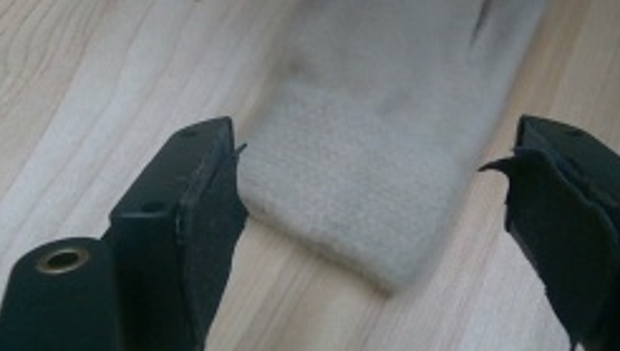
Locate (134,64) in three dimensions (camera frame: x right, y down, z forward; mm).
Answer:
(-67, -42, 211)

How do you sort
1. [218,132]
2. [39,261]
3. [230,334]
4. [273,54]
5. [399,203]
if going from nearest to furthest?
[39,261] < [218,132] < [230,334] < [399,203] < [273,54]

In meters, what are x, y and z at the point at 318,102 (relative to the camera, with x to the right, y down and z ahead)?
(0.004, -0.028, 0.213)

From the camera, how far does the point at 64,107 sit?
0.653ft

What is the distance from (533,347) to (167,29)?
0.589ft

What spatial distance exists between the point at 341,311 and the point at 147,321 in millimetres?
104

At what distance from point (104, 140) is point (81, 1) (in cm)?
6.7

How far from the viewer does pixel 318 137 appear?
205 millimetres

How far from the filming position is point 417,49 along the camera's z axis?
0.230 meters

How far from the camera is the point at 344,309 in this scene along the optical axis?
0.176m

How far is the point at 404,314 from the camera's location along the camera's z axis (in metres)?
0.178

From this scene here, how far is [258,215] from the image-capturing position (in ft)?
0.618

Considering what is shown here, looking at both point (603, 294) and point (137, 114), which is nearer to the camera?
point (603, 294)

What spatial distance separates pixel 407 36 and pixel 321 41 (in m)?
0.038

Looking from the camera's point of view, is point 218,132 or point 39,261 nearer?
point 39,261

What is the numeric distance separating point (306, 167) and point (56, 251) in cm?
12.7

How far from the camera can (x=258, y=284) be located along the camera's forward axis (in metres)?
0.177

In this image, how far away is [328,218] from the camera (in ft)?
0.621

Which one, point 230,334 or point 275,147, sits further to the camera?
point 275,147

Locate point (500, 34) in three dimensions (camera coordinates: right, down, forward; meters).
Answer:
(0.085, -0.063, 0.239)

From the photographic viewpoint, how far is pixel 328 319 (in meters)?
0.174

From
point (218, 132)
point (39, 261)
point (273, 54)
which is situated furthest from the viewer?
point (273, 54)

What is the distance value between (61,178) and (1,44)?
63 mm
